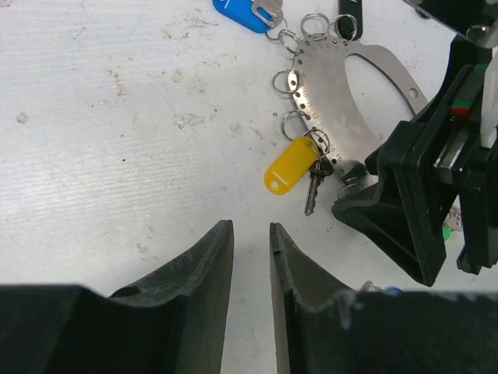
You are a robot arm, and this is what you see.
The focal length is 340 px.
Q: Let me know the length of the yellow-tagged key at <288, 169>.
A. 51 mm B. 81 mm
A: A.
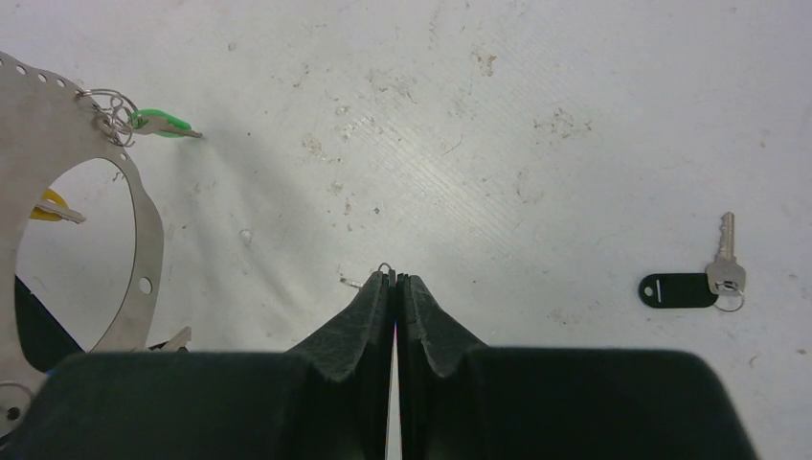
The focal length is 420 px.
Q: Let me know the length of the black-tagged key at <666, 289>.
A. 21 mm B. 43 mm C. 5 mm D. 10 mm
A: B.
